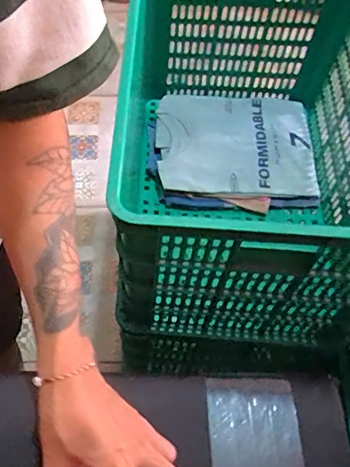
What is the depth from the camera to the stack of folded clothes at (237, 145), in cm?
105.9
